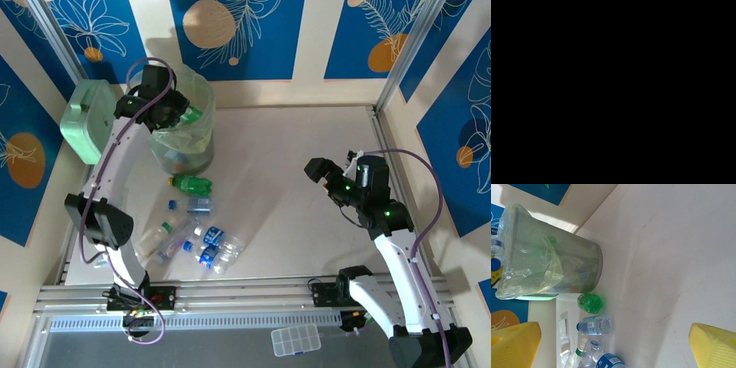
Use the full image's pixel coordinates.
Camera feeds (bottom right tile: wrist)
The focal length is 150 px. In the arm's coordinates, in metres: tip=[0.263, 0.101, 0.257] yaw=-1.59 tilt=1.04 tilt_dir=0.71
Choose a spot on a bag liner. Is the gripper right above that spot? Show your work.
Bag liner: pixel (526, 272)
Spot straight below the gripper: (725, 318)
Offset right in the picture: about -0.342 m
Offset up in the picture: about 0.105 m
Picture right, in the arm's axes = (cos(yaw), sin(yaw)) = (cos(-1.59), sin(-1.59)) = (-0.019, -1.000)
Picture up, in the arm's axes = (-sin(yaw), cos(yaw)) = (1.000, -0.019)
Move = offset right * picture right + offset up * picture up = -0.342 * (-0.019, -1.000) + 0.105 * (1.000, -0.019) = (0.111, 0.340) m
New position = tip + move = (0.263, 0.101) + (0.111, 0.340) = (0.374, 0.441) m
Length of the move = sqrt(0.111^2 + 0.340^2) = 0.358 m
Lined up (within 0.02 m)? 0.358 >= 0.02, so no
